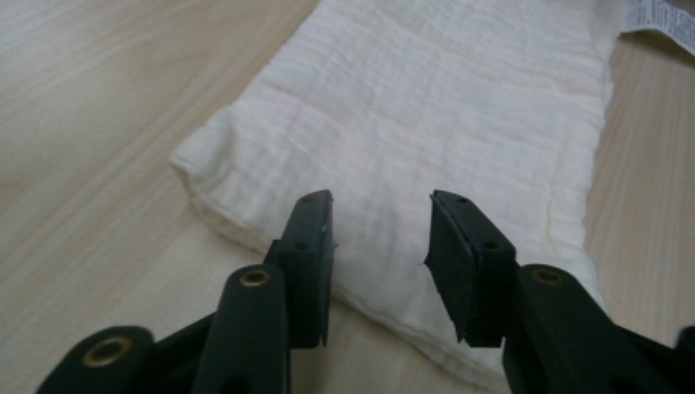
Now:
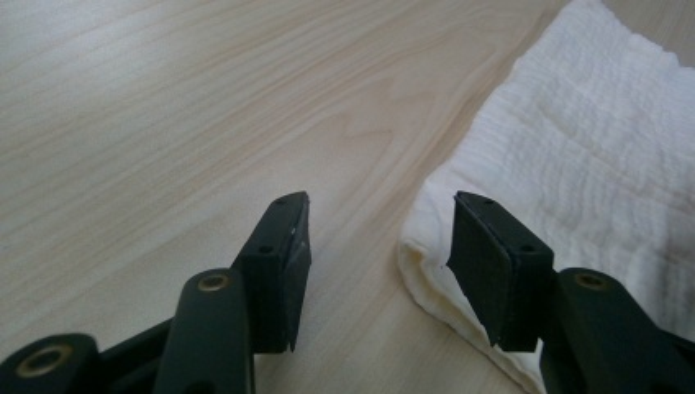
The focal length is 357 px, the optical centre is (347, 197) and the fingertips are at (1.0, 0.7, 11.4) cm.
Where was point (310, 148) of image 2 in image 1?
[100, 82]
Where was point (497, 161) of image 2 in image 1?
[313, 64]
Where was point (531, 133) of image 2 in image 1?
[367, 33]
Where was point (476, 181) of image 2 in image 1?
[286, 88]
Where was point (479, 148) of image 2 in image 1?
[295, 53]
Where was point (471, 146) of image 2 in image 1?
[286, 53]
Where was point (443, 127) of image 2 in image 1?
[270, 42]
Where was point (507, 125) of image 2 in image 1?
[336, 27]
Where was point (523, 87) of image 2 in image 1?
out of view
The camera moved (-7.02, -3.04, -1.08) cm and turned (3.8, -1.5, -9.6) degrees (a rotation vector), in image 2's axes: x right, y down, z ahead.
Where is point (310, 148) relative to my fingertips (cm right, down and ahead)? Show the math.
Match in image 1: (100, 82)
Lens distortion: small
Without the rotation = (100, 82) rotated by (-3.8, 1.5, 9.6) degrees = (138, 72)
Parallax in x = 138 − 310 = -172 px
Pixels from centre = 138 − 347 = -209 px
Depth = (focal length × move right − pixels from centre × move ahead) / parallax = (357 × (-7.02) − (-209) × (-1.08)) / (-172) = (-2506.14 − 225.72) / (-172) = -2731.86 / (-172) = 15.9 cm
Right of the camera = (x − centre x) × depth / focal length = (310 − 347) × 15.9 / 357 = -1.6 cm
Down from the camera = (y − centre y) × depth / focal length = (148 − 197) × 15.9 / 357 = -2.2 cm
Offset = (right, down, depth) − fingertips = (-1.6, -2.2, 15.9) − (1.0, 0.7, 11.4) = (-2.6, -2.9, 4.5) cm
Between the fingers? no
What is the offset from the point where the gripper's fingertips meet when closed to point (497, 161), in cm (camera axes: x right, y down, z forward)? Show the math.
Match in image 1: (313, 64)
Lens distortion: small
Without the rotation = (313, 64) rotated by (-3.8, 1.5, 9.6) degrees = (343, 87)
Parallax in x = 343 − 497 = -154 px
Pixels from centre = 343 − 347 = -4 px
Depth = (focal length × move right − pixels from centre × move ahead) / parallax = (357 × (-7.02) − (-4) × (-1.08)) / (-154) = (-2506.14 − 4.32) / (-154) = -2510.46 / (-154) = 16.3 cm
Right of the camera = (x − centre x) × depth / focal length = (497 − 347) × 16.3 / 357 = 6.8 cm
Down from the camera = (y − centre y) × depth / focal length = (161 − 197) × 16.3 / 357 = -1.6 cm
Offset = (right, down, depth) − fingertips = (6.8, -1.6, 16.3) − (1.0, 0.7, 11.4) = (5.8, -2.3, 4.9) cm
Between the fingers? no
